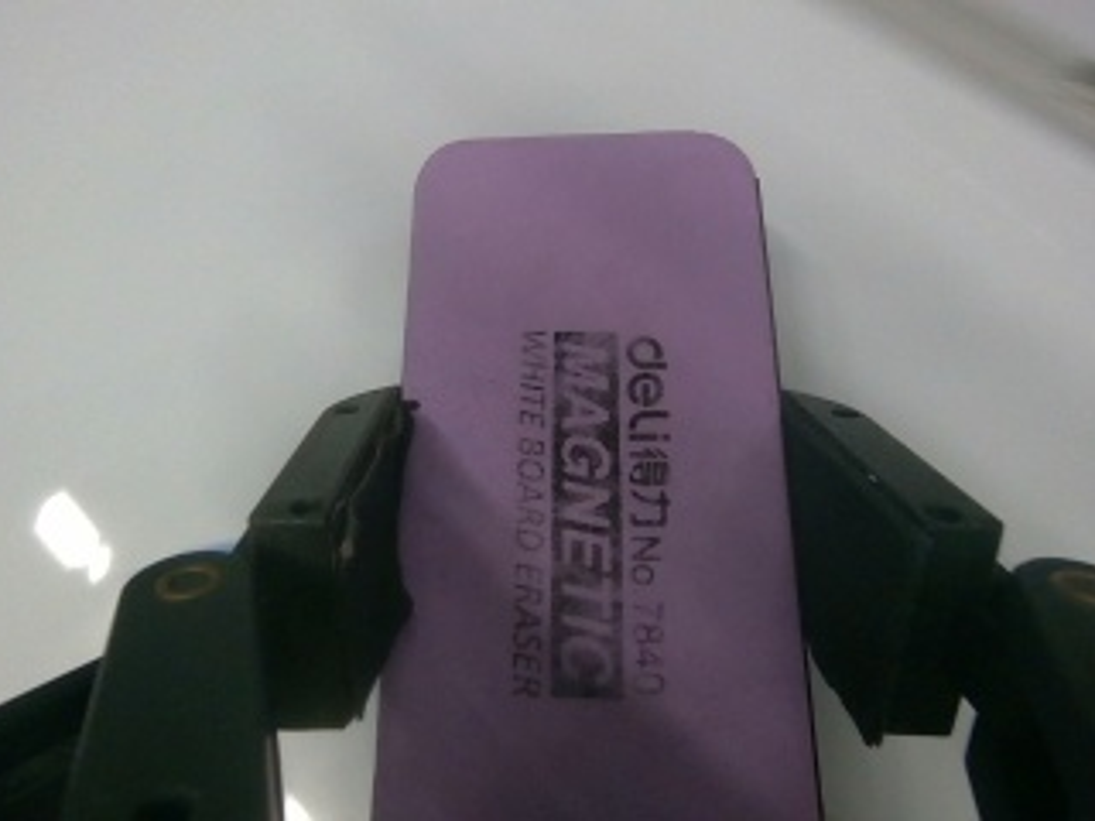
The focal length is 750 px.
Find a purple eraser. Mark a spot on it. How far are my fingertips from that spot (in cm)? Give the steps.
Where the fingertips would meet: pixel (571, 453), depth ≈ 11.2 cm
Purple eraser: pixel (597, 675), depth ≈ 7.8 cm
Forward = object depth - fingertip depth = 7.8 - 11.2 = -3.4 cm
Right of the fingertips ≈ 0.0 cm
Down from the fingertips ≈ 2.2 cm
Straight-line distance = √(forward² + right² + down²) = √((-3.4)² + 0.0² + 2.2²) = 4.0 cm
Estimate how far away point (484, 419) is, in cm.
8.7
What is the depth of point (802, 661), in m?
0.078
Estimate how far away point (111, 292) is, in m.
0.142
